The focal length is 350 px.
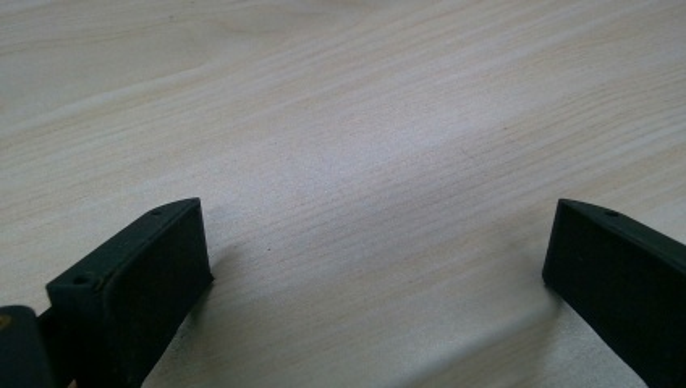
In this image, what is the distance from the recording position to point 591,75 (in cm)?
12.9

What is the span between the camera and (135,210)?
0.107 m

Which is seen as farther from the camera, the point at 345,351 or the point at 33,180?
the point at 33,180

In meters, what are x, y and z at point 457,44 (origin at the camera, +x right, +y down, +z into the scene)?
(0.045, -0.059, 0.137)

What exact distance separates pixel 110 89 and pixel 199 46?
0.037m

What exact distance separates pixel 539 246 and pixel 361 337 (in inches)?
2.24

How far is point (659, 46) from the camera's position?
13.6cm

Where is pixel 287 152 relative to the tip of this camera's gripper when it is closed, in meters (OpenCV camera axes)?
(-0.029, -0.020, 0.003)

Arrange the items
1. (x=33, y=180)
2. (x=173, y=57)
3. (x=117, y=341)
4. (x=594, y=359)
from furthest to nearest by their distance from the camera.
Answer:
(x=173, y=57)
(x=33, y=180)
(x=594, y=359)
(x=117, y=341)

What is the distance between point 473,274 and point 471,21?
10.5cm

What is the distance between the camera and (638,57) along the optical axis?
0.133 m

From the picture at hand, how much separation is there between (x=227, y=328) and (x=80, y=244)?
0.171ft

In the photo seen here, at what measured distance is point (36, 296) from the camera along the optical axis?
95 millimetres

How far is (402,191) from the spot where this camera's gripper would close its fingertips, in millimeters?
11

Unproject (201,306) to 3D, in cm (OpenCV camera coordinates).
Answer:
(-3.8, 3.1, 9.4)

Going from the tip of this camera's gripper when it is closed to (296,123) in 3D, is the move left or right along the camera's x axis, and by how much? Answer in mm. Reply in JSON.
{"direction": "left", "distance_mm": 26}

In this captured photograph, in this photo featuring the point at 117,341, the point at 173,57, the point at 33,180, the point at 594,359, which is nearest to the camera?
the point at 117,341

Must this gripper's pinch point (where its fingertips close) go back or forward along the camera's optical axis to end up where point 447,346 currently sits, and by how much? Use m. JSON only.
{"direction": "back", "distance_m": 0.024}

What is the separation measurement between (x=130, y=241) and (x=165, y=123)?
71 millimetres

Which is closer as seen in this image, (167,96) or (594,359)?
(594,359)

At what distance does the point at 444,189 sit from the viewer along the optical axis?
0.109m

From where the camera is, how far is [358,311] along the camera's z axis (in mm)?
93

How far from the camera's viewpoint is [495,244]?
100 mm

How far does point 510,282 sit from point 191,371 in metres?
0.087

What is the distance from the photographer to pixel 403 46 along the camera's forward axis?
137mm

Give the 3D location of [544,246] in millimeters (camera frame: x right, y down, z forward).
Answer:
(58, 15, 100)

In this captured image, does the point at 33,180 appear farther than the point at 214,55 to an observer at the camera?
No
